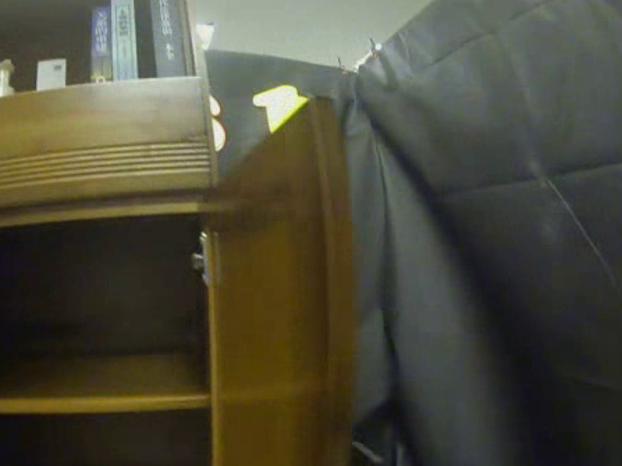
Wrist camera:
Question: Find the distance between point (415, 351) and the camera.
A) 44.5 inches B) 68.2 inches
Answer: A

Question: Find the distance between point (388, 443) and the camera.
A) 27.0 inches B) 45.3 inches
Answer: B

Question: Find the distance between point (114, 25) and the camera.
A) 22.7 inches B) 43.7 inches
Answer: A

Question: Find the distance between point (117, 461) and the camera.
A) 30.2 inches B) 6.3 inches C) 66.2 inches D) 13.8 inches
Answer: A

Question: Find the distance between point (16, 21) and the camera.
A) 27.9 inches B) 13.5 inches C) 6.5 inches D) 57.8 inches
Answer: A

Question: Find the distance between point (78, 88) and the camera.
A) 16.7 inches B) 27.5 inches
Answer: A

